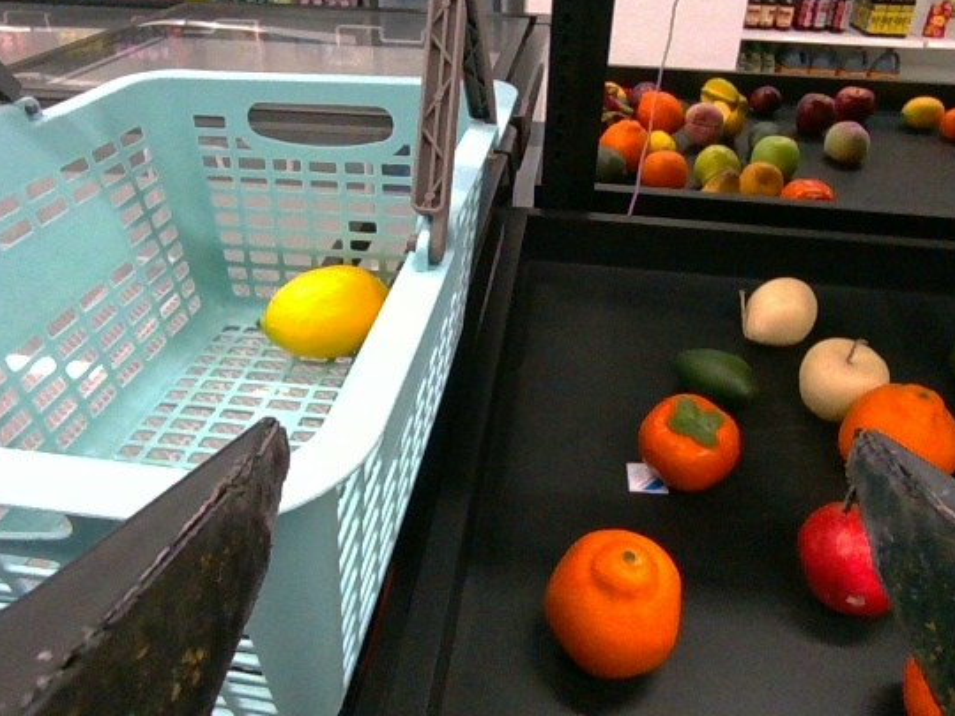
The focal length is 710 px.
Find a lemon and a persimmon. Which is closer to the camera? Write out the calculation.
Lemon: at (324, 308), depth ≈ 48.1 cm
Persimmon: at (687, 441), depth ≈ 60.9 cm
Compare the depths: 48.1 < 60.9
Answer: lemon
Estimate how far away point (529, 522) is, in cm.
59.2
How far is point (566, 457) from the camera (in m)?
0.659
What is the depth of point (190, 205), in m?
0.530
